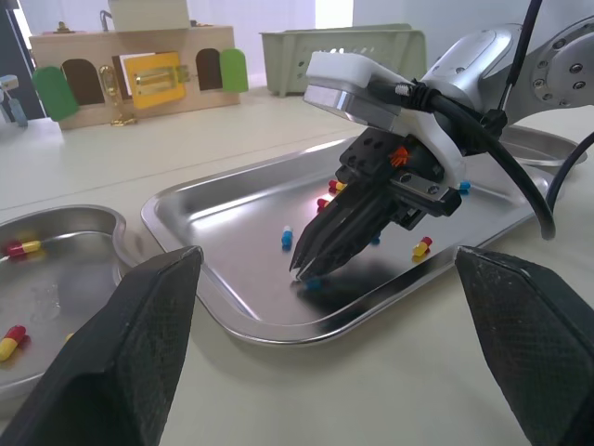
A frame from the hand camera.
closest to cam between the spot at (473,317) and the spot at (115,295)?
a) the spot at (473,317)
b) the spot at (115,295)
b
How far is the spot at (407,205) from where the picture was taken?
a) 73 mm
b) 102 mm
c) 142 mm
d) 199 mm
d
what's the real distance the spot at (473,317) to the spot at (409,362)
a) 92 mm
b) 34 mm
c) 56 mm
d) 21 mm
a
For the spot at (409,362) and the spot at (122,307), whose distance to the camera is larger?
a) the spot at (409,362)
b) the spot at (122,307)
a
Depth-wise, the spot at (237,418) or the spot at (459,87): which comes first?
a) the spot at (459,87)
b) the spot at (237,418)
b
